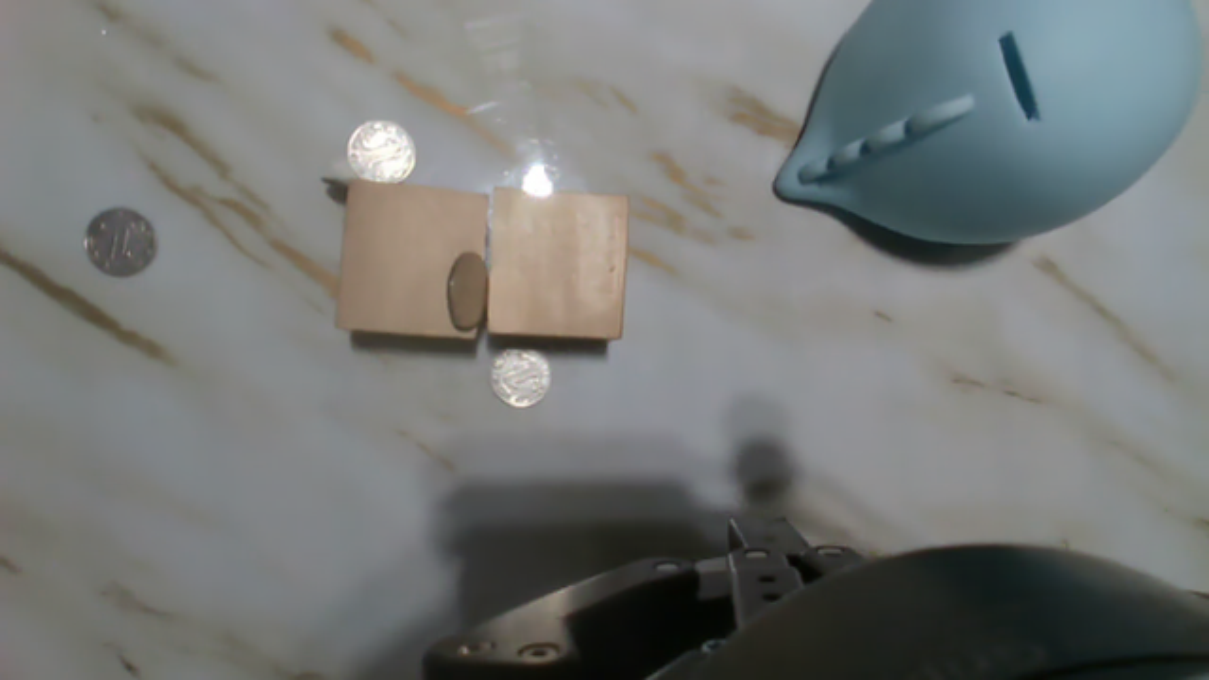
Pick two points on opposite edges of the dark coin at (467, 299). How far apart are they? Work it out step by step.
Real size ~ 2.5 cm
Opposite edges: (467, 254), (467, 329)
Apparent size = 329 - 254 = 75 px
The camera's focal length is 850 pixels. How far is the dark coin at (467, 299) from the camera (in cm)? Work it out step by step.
Distance = focal length * real size / apparent size = 850 * 2.5 / 75 = 28.3 cm
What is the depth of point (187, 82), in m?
0.32
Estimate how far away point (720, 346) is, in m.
0.35
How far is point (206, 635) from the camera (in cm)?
32.3
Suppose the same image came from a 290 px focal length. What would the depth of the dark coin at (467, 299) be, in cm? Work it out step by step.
Distance = focal length * real size / apparent size = 290 * 2.5 / 75 = 9.7 cm
